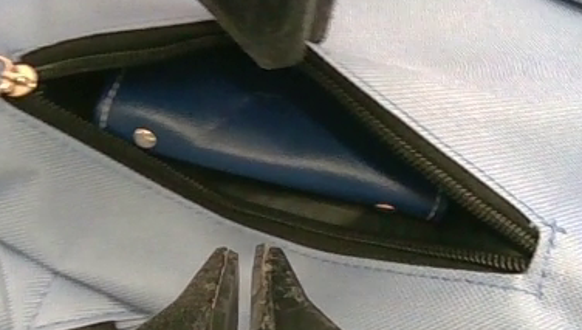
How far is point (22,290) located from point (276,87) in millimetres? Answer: 91
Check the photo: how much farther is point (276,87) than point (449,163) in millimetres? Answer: 29
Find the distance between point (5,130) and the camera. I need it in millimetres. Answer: 187
